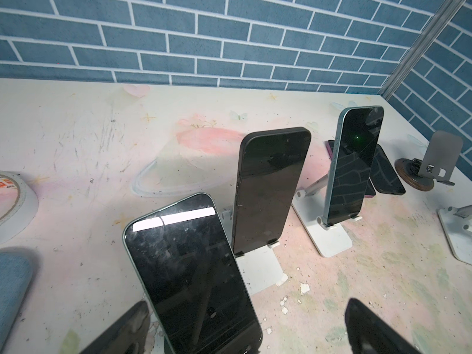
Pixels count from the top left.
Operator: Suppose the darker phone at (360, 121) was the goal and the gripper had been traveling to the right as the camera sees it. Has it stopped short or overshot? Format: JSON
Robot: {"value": "stopped short"}
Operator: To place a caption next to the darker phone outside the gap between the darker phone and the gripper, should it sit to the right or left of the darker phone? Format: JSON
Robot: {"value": "right"}
